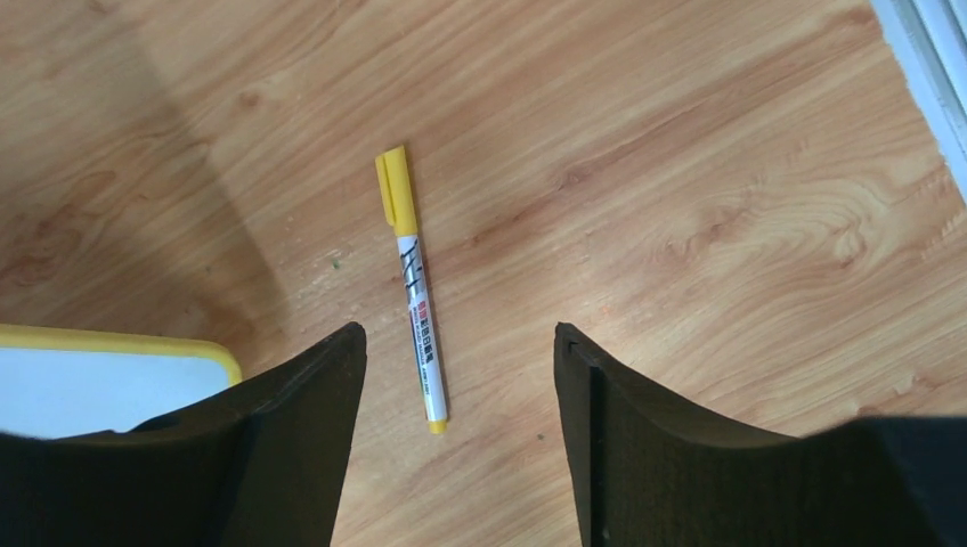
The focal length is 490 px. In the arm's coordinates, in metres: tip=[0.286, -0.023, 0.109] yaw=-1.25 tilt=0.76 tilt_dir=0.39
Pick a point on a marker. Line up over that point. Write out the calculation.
Marker: pixel (391, 162)
Where the gripper would land: (480, 290)
Gap right in the image ≈ -0.040 m
Gap up in the image ≈ 0.060 m
Image right, in the arm's axes = (cos(yaw), sin(yaw)) = (cos(-1.25), sin(-1.25)) = (0.315, -0.949)
Image up, in the arm's axes = (-sin(yaw), cos(yaw)) = (0.949, 0.315)
Move = gap right × image right + gap up × image up = -0.040 × (0.315, -0.949) + 0.060 × (0.949, 0.315) = (0.044, 0.057) m
Target = tip + move = (0.286, -0.023) + (0.044, 0.057) = (0.330, 0.034) m
Length of the move = √(0.044² + 0.057²) = 0.072 m
Lined up already (within 0.02 m)? 0.072 ≥ 0.02, so no
